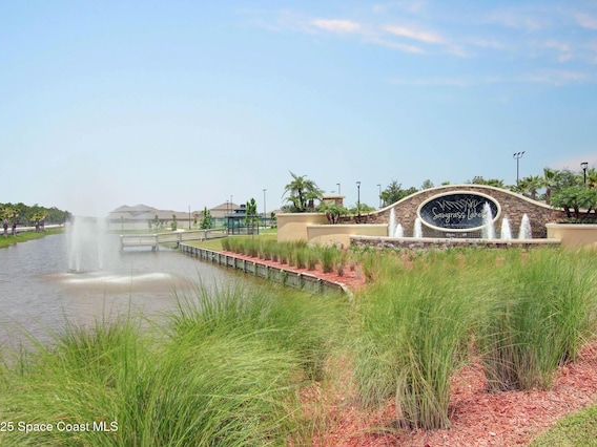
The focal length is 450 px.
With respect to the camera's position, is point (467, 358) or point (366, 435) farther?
point (467, 358)

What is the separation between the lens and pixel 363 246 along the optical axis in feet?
63.2

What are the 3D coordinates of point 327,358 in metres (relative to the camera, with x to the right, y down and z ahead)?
(0.28, 1.33, 4.43)

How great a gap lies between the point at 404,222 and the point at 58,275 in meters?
16.9

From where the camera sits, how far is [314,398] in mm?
3632

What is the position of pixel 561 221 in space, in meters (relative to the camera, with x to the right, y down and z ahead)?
(12.15, -0.07, 20.53)

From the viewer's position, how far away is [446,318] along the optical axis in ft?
11.2

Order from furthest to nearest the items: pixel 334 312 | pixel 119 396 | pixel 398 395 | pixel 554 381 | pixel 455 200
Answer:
pixel 455 200 → pixel 334 312 → pixel 554 381 → pixel 398 395 → pixel 119 396

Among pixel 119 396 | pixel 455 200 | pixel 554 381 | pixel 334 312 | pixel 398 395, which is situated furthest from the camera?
pixel 455 200

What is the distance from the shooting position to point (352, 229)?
2193 cm

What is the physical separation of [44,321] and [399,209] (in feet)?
57.7

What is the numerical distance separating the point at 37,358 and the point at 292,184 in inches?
1078

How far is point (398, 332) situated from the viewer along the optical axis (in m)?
3.46

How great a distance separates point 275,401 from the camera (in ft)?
10.1

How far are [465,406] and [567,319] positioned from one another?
50.9 inches

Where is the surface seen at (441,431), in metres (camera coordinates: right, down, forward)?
(1.05, 1.53, 3.28)

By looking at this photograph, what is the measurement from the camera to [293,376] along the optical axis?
3.96 metres

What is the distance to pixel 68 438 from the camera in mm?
2368

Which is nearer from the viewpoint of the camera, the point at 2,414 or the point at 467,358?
the point at 2,414

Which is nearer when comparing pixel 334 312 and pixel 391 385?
pixel 391 385

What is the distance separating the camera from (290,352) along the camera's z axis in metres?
3.67

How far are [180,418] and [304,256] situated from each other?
14.7 m

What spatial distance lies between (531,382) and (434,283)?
1.14 meters
